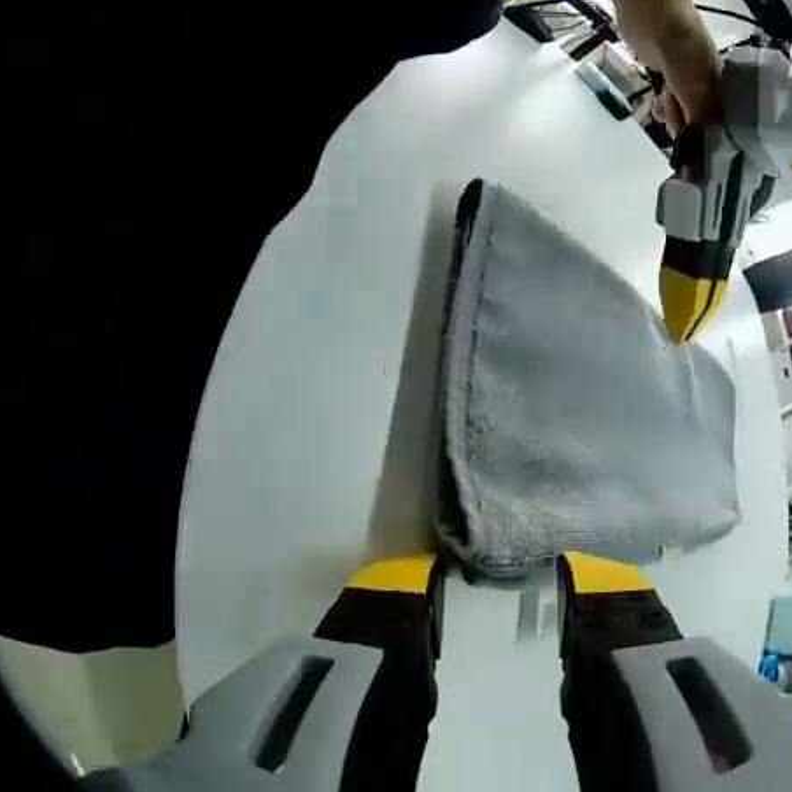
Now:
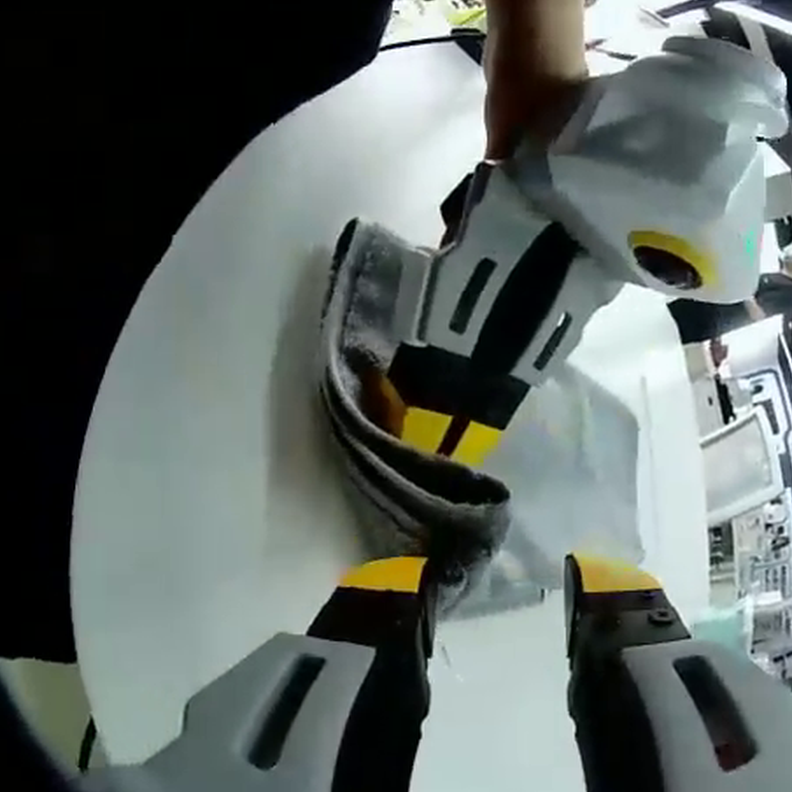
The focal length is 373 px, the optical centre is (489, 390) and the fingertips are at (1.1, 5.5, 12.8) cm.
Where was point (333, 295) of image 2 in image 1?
[465, 251]
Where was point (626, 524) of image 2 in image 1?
[728, 488]
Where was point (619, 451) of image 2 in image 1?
[721, 413]
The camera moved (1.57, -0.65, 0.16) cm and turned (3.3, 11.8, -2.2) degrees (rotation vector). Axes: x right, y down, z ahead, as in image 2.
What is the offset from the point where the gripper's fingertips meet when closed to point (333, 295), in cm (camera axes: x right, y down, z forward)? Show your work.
In image 1: (465, 251)
Lens distortion: too large to triangulate
Depth ≈ 14.2 cm
Right of the camera ≈ -6.5 cm
Down from the camera ≈ -4.0 cm
Offset = (right, down, depth) - fingertips = (-6.5, -4.0, 14.2) - (1.1, 5.5, 12.8) = (-7.6, -9.5, 1.4) cm
Between the fingers? no
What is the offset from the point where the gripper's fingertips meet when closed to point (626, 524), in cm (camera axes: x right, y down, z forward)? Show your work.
In image 1: (728, 488)
Lens distortion: too large to triangulate
Depth ≈ 32.7 cm
Right of the camera ≈ 13.3 cm
Down from the camera ≈ 13.1 cm
Offset = (right, down, depth) - fingertips = (13.3, 13.1, 32.7) - (1.1, 5.5, 12.8) = (12.2, 7.6, 19.9) cm
Between the fingers? no
